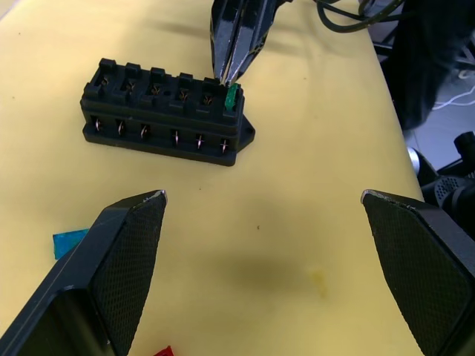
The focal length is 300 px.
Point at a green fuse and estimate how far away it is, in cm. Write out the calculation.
Pixel: (230, 103)
Endpoints: (228, 110), (233, 84)
Size in the image = √((233 - 228)² + (110 - 84)²) = 26 px
Real size ≈ 1.5 cm
Depth = focal length × real size / size in the image = 300 × 1.5 / 26 = 17.3 cm
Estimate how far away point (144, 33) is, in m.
0.238
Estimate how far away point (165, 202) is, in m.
0.103
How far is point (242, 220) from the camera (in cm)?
16.4
